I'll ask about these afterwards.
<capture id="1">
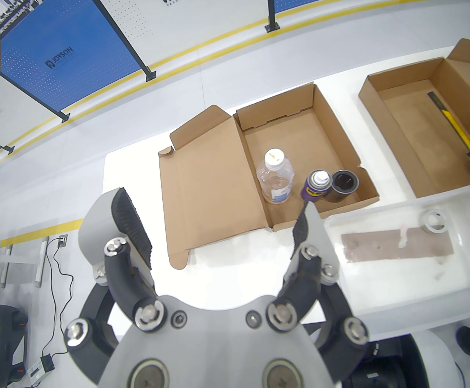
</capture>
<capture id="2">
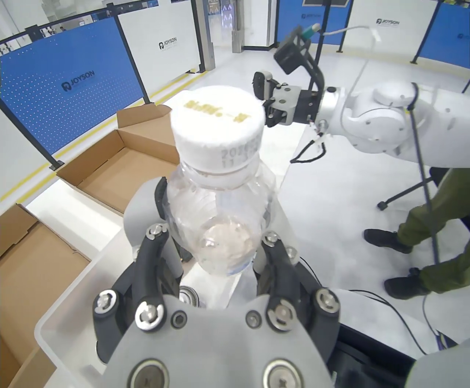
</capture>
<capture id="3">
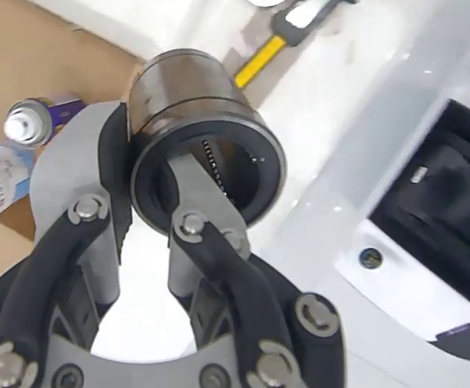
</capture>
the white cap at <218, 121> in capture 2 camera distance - 6.6cm.
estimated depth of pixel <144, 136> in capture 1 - 177.7cm.
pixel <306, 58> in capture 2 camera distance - 23.5cm.
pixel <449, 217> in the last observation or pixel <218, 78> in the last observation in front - Pixel <218, 78> in the last observation.
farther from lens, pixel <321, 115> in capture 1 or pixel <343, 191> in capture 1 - Pixel <321, 115> in capture 1.
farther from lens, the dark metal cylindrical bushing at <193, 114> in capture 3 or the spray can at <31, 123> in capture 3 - The spray can.
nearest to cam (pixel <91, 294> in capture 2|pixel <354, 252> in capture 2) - Pixel <91, 294> in capture 2.
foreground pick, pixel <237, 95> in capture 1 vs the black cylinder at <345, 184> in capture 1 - The black cylinder at <345, 184> in capture 1.
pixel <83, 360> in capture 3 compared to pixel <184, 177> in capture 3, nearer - Pixel <83, 360> in capture 3.
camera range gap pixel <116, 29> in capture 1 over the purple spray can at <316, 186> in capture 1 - 126.6cm.
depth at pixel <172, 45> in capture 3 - 33.3cm.
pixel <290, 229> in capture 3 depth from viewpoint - 41.4cm.
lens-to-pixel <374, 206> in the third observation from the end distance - 37.4cm.
